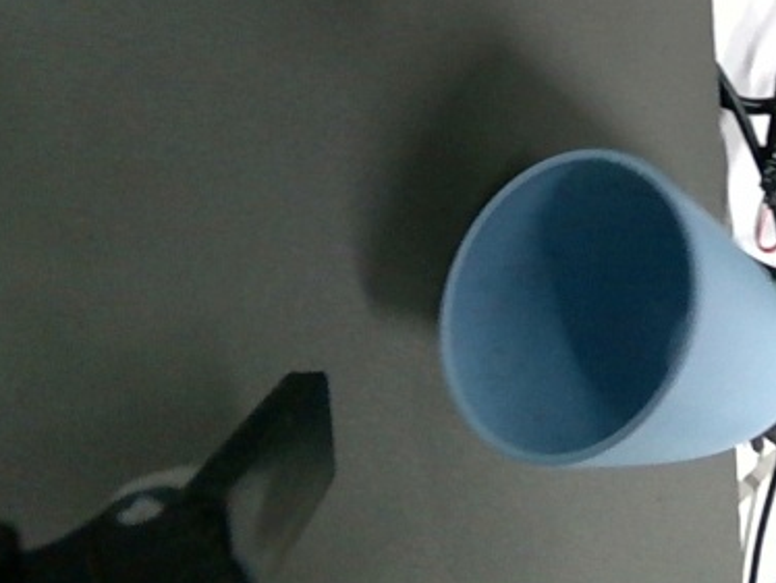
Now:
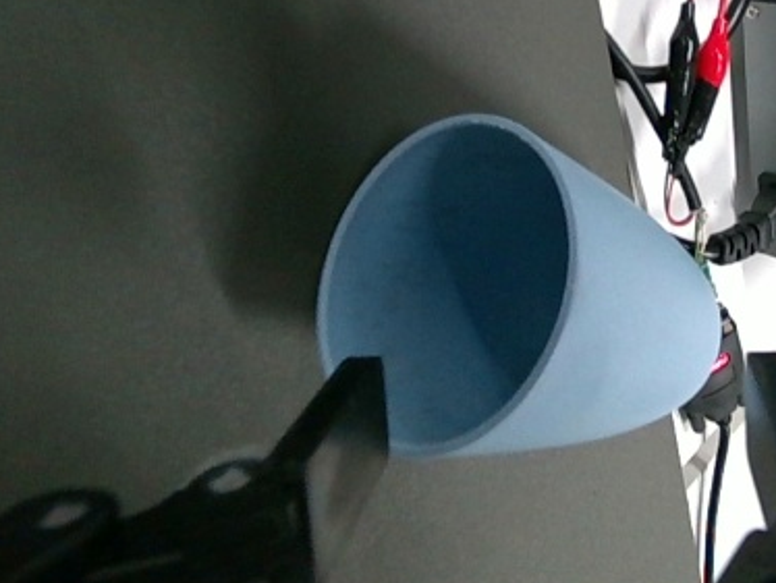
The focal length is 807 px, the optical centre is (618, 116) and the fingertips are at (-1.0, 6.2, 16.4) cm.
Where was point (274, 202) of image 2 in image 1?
[408, 209]
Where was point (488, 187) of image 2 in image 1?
[604, 217]
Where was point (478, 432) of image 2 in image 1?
[597, 448]
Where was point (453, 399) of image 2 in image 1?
[567, 405]
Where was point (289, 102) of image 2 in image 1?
[430, 119]
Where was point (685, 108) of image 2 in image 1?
out of view
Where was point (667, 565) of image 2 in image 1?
[715, 575]
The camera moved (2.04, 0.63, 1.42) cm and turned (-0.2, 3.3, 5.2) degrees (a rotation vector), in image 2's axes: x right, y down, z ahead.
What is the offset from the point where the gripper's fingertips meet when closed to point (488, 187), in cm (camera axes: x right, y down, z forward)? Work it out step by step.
Same point in image 1: (604, 217)
Lens distortion: small
With the camera's turn undone = (604, 217) rotated by (0.2, -3.3, -5.2) degrees = (567, 217)
Shift in x = 567 - 488 = 79 px
Pixels from centre = 567 - 618 = -51 px
Depth = (focal length × move right - pixels from centre × move ahead) / shift = (807 × 2.04 - (-51) × 1.42) / 79 = (1646.28 - (-72.42)) / 79 = 1718.7 / 79 = 21.8 cm
Right of the camera = (x - centre x) × depth / focal length = (488 - 618) × 21.8 / 807 = -3.5 cm
Down from the camera = (y - centre y) × depth / focal length = (187 - 116) × 21.8 / 807 = 1.9 cm
Offset = (right, down, depth) - fingertips = (-3.5, 1.9, 21.8) - (-1.0, 6.2, 16.4) = (-2.5, -4.3, 5.4) cm
Between the fingers? no
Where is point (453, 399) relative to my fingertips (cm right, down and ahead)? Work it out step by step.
Same point in image 1: (567, 405)
Lens distortion: small
With the camera's turn undone = (567, 405) rotated by (0.2, -3.3, -5.2) degrees = (547, 409)
Shift in x = 547 - 453 = 94 px
Pixels from centre = 547 - 618 = -71 px
Depth = (focal length × move right - pixels from centre × move ahead) / shift = (807 × 2.04 - (-71) × 1.42) / 94 = (1646.28 - (-100.82)) / 94 = 1747.1 / 94 = 18.6 cm
Right of the camera = (x - centre x) × depth / focal length = (453 - 618) × 18.6 / 807 = -3.8 cm
Down from the camera = (y - centre y) × depth / focal length = (399 - 116) × 18.6 / 807 = 6.5 cm
Offset = (right, down, depth) - fingertips = (-3.8, 6.5, 18.6) - (-1.0, 6.2, 16.4) = (-2.8, 0.3, 2.2) cm
Between the fingers? no
